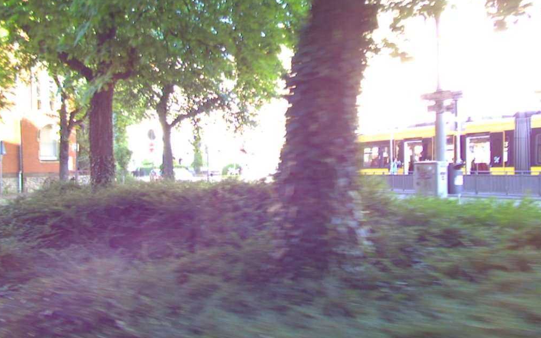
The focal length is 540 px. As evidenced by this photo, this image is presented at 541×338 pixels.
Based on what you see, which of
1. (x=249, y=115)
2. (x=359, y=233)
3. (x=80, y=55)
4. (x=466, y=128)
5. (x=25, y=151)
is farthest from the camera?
(x=25, y=151)

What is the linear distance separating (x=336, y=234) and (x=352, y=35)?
5.12ft

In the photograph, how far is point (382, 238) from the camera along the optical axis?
16.0ft

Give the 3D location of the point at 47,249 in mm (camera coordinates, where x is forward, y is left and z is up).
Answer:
(6119, 2590, -901)

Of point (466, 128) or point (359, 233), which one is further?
point (466, 128)

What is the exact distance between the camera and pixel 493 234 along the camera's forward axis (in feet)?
18.6

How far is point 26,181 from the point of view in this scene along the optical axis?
113ft

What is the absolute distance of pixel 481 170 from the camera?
89.2 feet

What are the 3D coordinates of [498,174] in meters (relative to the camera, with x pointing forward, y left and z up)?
(24.03, -10.06, -0.25)

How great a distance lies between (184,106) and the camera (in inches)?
892

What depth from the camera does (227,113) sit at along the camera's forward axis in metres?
24.0

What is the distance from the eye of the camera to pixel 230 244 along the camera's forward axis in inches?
236

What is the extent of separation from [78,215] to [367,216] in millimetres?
4001

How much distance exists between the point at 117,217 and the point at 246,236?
2.06m

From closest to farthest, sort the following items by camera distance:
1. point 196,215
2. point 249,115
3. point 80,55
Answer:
point 196,215
point 80,55
point 249,115

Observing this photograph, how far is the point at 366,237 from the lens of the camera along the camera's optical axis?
4.50 m

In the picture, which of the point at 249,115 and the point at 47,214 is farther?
the point at 249,115

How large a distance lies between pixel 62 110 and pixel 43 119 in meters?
4.03

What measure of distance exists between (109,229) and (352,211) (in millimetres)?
3605

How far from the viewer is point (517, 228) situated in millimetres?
6522

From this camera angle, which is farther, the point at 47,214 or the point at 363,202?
the point at 47,214

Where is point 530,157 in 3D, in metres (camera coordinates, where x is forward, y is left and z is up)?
(22.99, -10.94, 0.46)

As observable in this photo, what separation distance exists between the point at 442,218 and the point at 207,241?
2637mm
